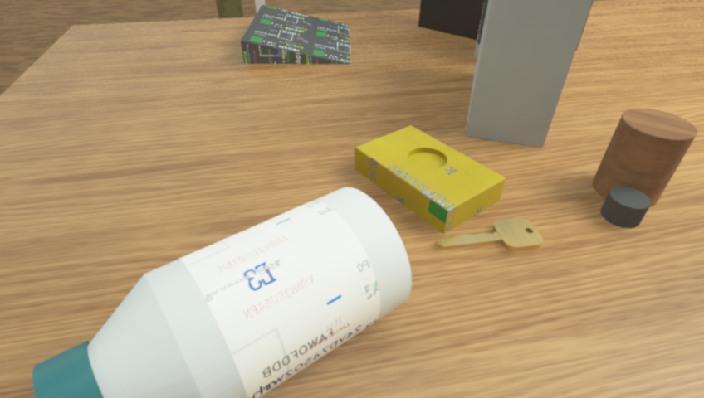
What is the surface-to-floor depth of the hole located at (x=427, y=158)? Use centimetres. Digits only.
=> 0.4
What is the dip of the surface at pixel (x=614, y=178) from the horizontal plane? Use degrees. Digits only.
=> 90
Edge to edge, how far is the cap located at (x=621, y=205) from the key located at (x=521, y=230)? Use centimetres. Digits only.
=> 4.3
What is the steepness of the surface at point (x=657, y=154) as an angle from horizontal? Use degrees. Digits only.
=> 90
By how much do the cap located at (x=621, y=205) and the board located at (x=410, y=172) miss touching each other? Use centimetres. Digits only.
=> 5.4
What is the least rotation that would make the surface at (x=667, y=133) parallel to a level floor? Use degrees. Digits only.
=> 0
